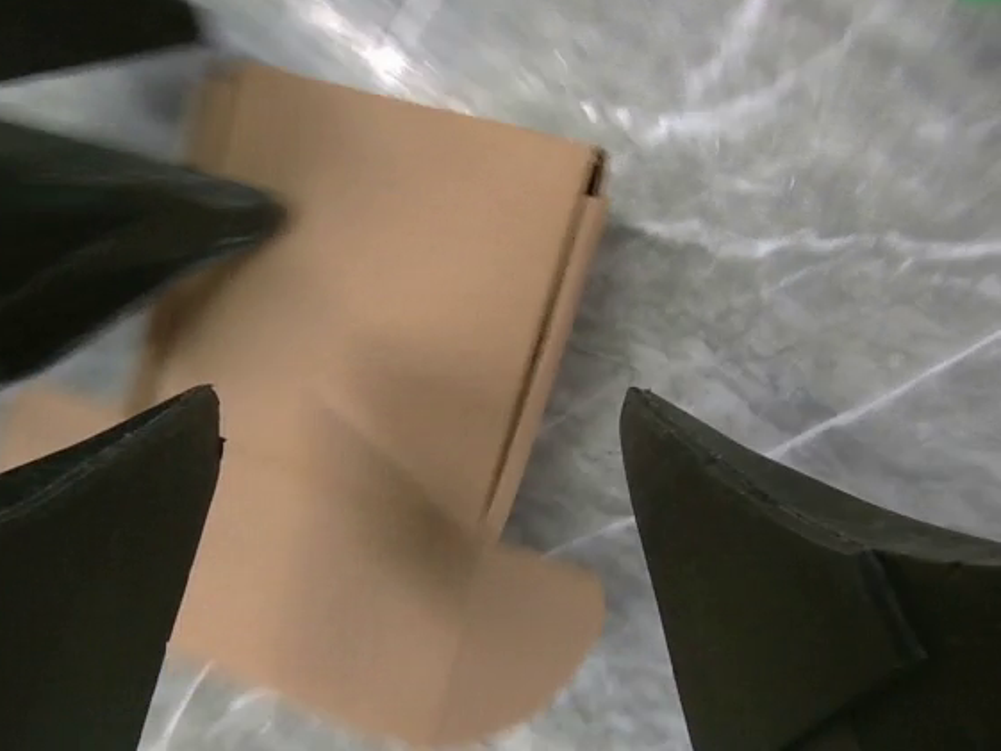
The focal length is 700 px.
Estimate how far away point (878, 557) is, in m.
0.064
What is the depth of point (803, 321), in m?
0.218
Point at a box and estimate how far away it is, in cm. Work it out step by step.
Pixel: (380, 350)
Edges: (264, 686), (405, 103)
Apparent size = √((405 - 264)² + (686 - 103)²) = 600 px
Real size ≈ 16.0 cm
Distance from the camera = focal length · real size / apparent size = 700 · 16.0 / 600 = 18.7 cm
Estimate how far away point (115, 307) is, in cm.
16.7
